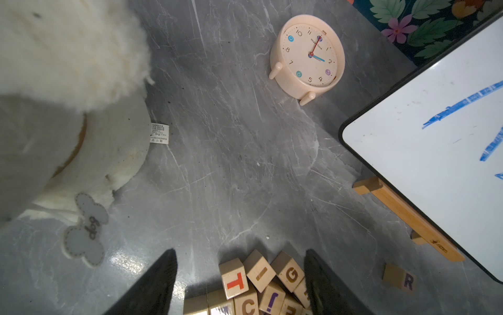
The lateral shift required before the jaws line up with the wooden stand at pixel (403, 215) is 9.7 inches right.
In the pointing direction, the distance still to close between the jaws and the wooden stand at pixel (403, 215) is 5.6 inches.
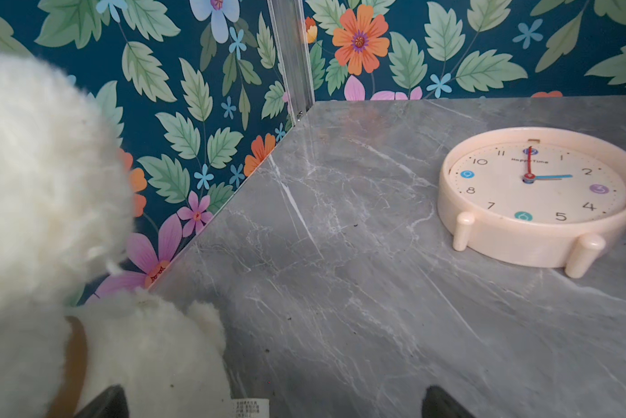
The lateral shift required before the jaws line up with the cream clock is 7.7 inches right.
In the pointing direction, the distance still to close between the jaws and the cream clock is 5.9 inches.
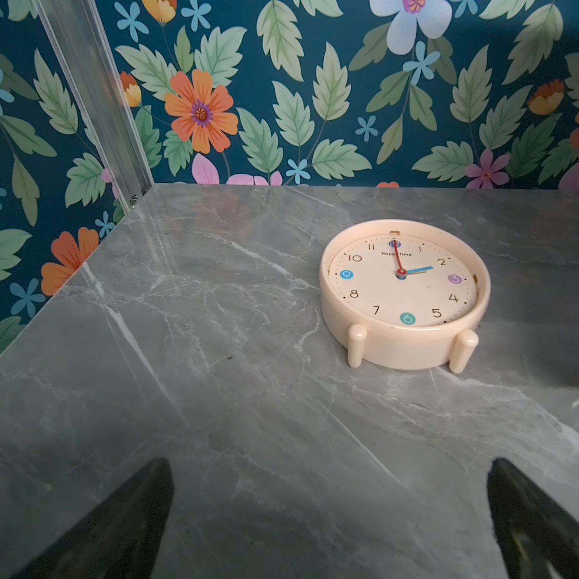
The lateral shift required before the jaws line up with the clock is 1.9 inches right.
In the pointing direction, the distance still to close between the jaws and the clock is 5.5 inches.
